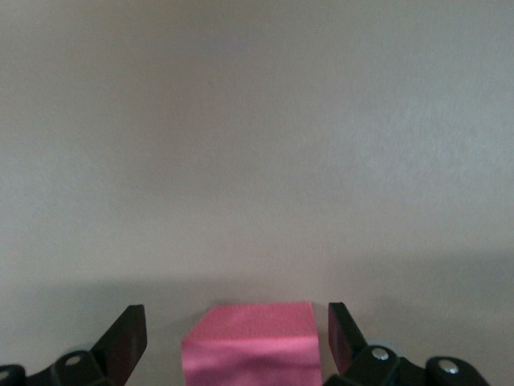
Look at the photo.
The distance separating the pink block from the fingertips is 3 cm.
